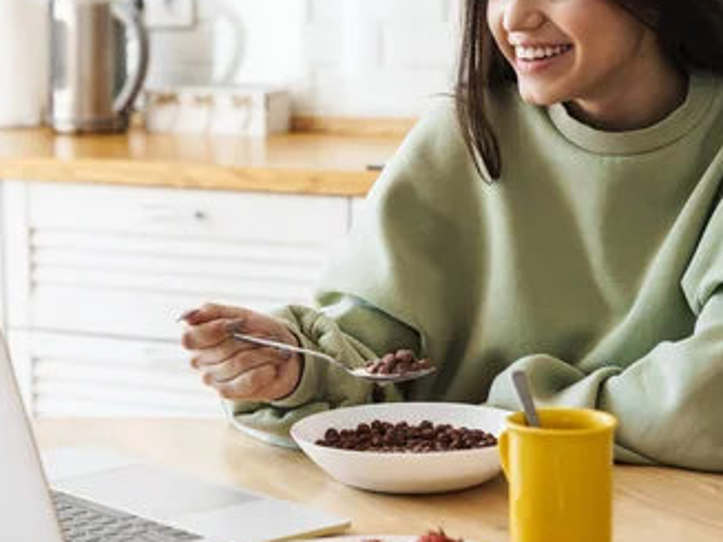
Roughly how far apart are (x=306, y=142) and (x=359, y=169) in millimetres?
514

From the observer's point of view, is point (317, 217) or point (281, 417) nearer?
point (281, 417)

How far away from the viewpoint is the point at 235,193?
3026mm

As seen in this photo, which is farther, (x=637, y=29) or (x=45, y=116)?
(x=45, y=116)

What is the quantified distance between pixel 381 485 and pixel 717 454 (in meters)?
0.31

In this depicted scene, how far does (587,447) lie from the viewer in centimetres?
122

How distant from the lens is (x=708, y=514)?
4.57ft

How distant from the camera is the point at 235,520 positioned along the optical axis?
53.0 inches

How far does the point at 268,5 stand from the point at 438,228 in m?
1.83

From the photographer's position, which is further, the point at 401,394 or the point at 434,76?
the point at 434,76

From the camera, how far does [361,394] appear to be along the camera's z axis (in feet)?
5.57

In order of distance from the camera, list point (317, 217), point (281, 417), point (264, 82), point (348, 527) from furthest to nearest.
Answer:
point (264, 82) → point (317, 217) → point (281, 417) → point (348, 527)

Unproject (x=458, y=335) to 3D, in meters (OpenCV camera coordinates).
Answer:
(0.10, 0.07, 1.87)

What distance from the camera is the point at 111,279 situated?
3154 millimetres

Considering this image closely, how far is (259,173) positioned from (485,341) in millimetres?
1213

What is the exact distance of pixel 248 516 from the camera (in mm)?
1359

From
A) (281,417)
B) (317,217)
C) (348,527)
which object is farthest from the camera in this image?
(317,217)

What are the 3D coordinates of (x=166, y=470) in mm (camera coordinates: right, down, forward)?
(-166, 170, 1509)

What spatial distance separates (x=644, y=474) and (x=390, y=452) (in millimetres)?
232

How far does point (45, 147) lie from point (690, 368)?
2027mm

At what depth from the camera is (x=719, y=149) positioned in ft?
5.78

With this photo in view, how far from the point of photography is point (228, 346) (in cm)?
159

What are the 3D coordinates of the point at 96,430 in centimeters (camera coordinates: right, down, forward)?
(-25, 15, 167)
